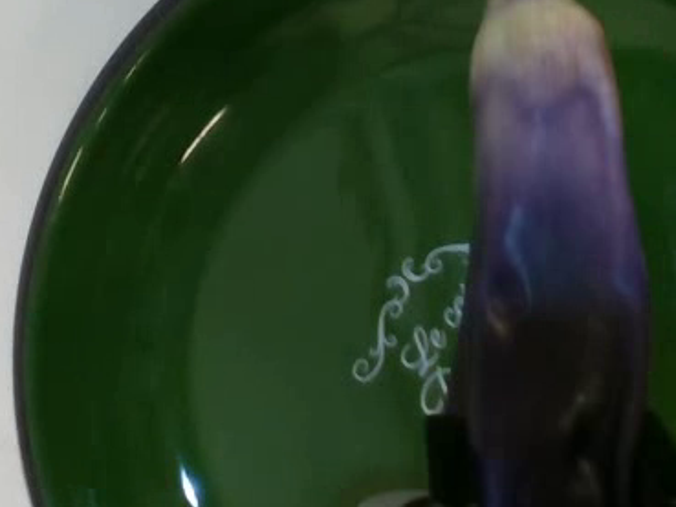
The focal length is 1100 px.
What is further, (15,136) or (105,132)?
(15,136)

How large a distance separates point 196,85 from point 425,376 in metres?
0.09

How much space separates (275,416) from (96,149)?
0.08 metres

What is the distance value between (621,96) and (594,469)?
0.11m

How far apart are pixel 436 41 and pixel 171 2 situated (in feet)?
0.21

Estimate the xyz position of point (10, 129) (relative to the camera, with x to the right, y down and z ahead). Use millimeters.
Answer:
(-93, -35, 317)

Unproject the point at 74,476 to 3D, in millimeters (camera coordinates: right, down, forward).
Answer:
(-67, 57, 282)

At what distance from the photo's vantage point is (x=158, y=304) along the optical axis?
29.2 cm

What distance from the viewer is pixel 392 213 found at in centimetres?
27.1

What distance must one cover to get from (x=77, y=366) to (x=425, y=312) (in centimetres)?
9.2

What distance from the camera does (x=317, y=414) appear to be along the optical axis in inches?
11.00

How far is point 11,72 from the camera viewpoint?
0.32m

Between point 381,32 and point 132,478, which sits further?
point 132,478

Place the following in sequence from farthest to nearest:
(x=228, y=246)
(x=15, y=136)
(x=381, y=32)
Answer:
(x=15, y=136) → (x=228, y=246) → (x=381, y=32)

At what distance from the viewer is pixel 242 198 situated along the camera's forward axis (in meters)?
0.29

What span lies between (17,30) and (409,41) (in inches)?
4.69

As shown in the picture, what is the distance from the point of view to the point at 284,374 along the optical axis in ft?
0.93

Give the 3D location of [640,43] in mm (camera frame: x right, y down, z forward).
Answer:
(66, -46, 244)

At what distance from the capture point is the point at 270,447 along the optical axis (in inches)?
11.20

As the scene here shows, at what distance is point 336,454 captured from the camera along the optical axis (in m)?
0.28

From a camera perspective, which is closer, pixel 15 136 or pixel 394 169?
pixel 394 169

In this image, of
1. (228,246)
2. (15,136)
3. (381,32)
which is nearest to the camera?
(381,32)

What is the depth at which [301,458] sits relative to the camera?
281mm
